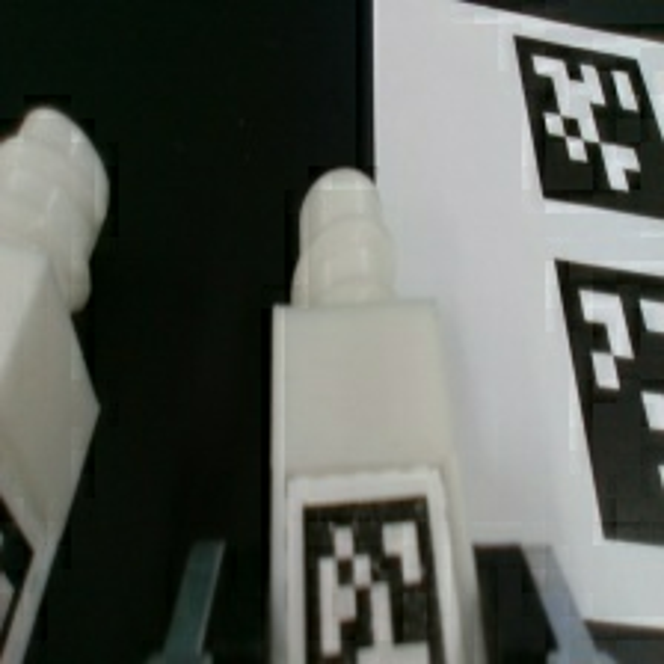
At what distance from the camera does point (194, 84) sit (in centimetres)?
14.9

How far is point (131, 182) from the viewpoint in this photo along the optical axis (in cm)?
13.3

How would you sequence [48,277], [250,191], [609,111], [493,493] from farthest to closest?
[609,111]
[250,191]
[493,493]
[48,277]

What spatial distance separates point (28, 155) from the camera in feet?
0.288

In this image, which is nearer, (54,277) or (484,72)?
(54,277)

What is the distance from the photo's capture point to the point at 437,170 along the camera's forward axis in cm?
14.6

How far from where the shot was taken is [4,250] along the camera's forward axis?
82mm

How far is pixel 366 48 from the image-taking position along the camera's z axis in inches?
6.46

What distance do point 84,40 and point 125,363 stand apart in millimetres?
75

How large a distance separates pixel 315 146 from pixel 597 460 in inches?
3.59

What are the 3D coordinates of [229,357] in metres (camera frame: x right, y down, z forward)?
(-0.027, 0.004, 0.116)

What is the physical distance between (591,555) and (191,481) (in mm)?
91

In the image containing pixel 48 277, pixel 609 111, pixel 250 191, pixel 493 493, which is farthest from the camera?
pixel 609 111

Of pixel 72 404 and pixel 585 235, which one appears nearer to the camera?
pixel 72 404

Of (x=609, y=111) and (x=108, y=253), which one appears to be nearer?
(x=108, y=253)

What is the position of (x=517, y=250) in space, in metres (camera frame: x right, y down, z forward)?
(0.053, -0.013, 0.138)

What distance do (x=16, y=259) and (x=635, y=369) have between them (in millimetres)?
145

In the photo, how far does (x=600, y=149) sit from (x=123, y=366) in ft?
0.496

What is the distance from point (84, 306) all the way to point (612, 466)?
0.133 meters

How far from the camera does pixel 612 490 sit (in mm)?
114

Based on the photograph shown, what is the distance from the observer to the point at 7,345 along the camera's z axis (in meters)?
0.077

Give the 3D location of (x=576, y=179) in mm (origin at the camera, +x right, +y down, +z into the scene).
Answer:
(77, -27, 151)

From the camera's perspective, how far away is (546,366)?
0.408 feet
